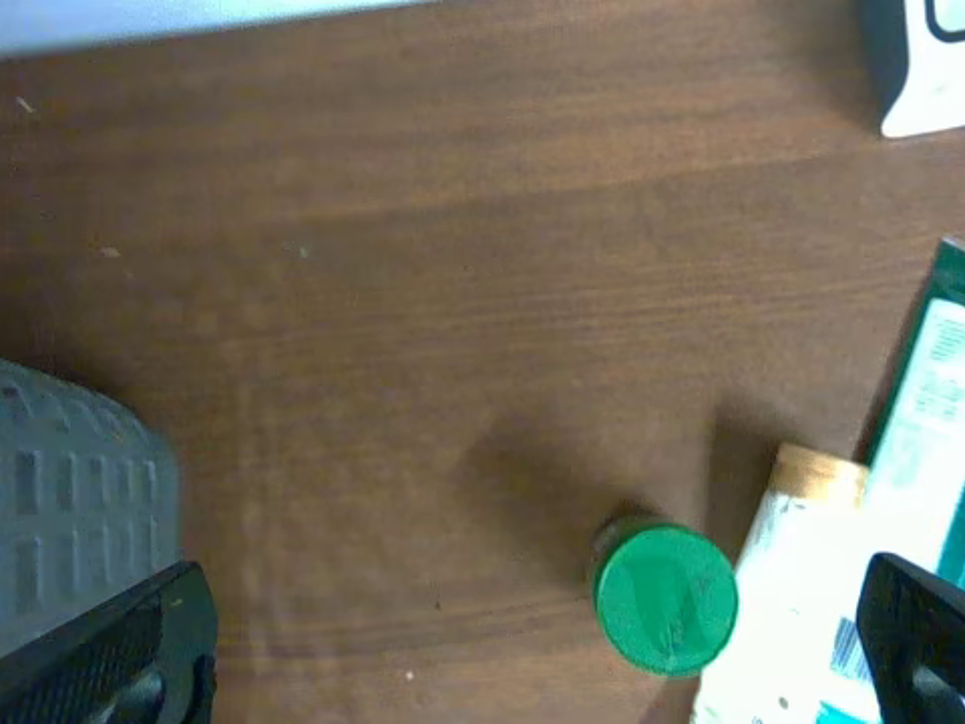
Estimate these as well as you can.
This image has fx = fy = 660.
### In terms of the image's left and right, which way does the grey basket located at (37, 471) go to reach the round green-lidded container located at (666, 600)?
right

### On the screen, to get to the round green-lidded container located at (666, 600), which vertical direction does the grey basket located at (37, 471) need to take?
down

